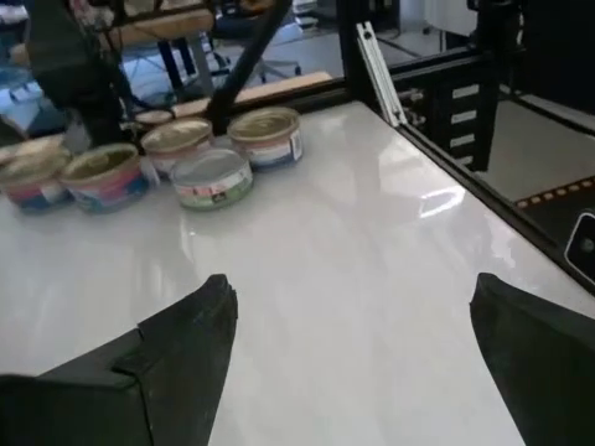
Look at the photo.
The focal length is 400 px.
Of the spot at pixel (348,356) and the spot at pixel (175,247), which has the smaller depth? the spot at pixel (348,356)
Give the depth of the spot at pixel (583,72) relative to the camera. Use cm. approximately 201.9 cm
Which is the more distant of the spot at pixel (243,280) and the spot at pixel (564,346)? the spot at pixel (243,280)
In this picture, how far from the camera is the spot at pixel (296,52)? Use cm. approximately 336.6 cm
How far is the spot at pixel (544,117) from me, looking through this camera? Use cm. approximately 222.0 cm
